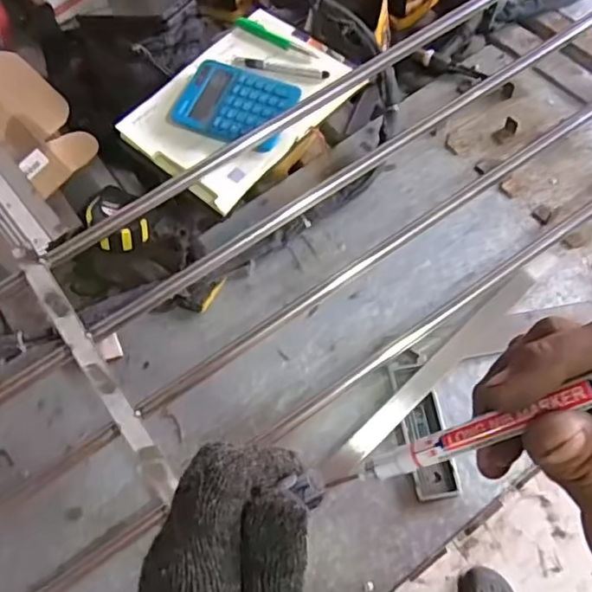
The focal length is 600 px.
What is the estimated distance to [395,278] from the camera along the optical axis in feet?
2.414

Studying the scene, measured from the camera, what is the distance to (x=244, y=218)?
31.84 inches

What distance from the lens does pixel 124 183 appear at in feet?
2.865

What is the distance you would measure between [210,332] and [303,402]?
149mm

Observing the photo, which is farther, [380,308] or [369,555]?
[380,308]

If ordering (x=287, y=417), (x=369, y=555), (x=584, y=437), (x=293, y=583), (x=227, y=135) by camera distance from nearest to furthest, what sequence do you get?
(x=584, y=437)
(x=293, y=583)
(x=369, y=555)
(x=287, y=417)
(x=227, y=135)

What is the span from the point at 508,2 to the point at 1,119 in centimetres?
76.5

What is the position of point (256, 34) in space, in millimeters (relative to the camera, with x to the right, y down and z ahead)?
(-55, -364, 833)

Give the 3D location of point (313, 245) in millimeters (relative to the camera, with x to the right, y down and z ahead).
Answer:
(23, -65, 773)

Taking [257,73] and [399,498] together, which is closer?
[399,498]

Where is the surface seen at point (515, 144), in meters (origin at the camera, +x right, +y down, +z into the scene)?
(0.295, -0.204, 0.805)

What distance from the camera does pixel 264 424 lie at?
0.673 m

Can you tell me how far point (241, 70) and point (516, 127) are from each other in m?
0.377

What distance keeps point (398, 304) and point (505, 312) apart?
0.405ft

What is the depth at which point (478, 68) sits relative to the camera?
87.8 cm

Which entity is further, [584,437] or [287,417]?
[287,417]

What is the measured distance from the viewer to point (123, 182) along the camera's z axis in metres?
0.873

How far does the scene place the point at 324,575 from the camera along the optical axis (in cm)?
59.9

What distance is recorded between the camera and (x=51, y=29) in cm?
100.3

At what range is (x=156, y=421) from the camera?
2.241 ft

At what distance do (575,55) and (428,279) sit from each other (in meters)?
0.454

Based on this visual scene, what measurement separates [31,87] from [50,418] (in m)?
0.470

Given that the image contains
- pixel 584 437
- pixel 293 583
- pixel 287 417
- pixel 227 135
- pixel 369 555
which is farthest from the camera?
pixel 227 135
